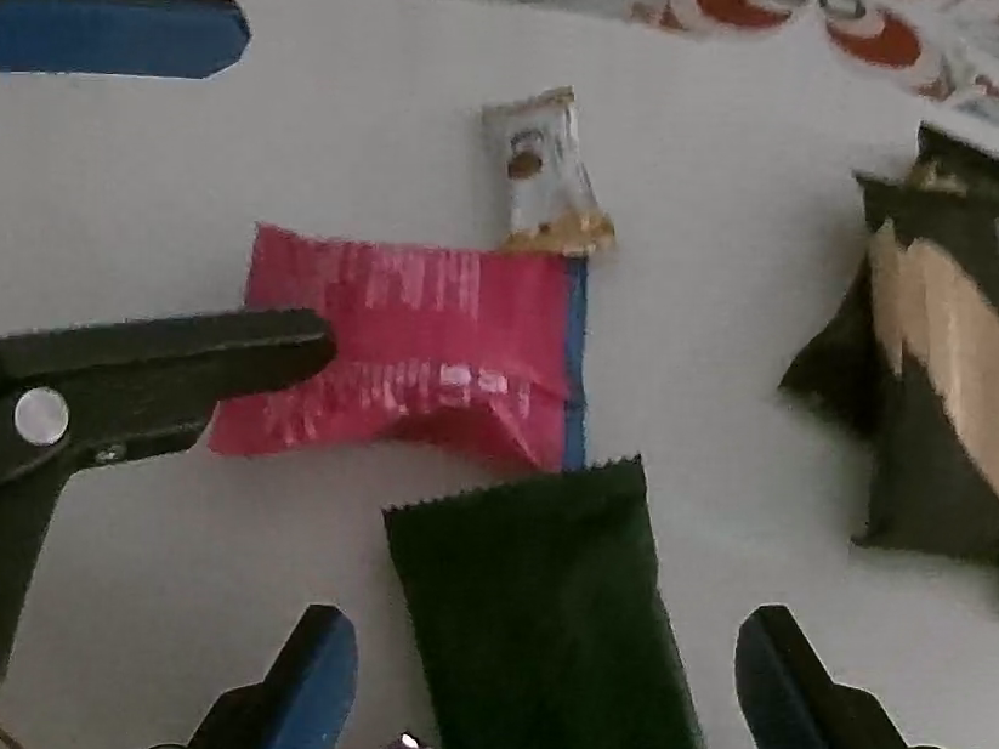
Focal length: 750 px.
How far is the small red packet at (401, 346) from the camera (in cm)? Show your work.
True size ≈ 4.0 cm
Opposite edges: (397, 437), (406, 246)
Size in pixels = √((406 - 397)² + (437 - 246)²) = 191 px
Depth = focal length × true size / size in pixels = 750 × 4.0 / 191 = 15.7 cm
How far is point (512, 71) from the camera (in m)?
0.205
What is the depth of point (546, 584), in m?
0.138
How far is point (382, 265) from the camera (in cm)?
15.1
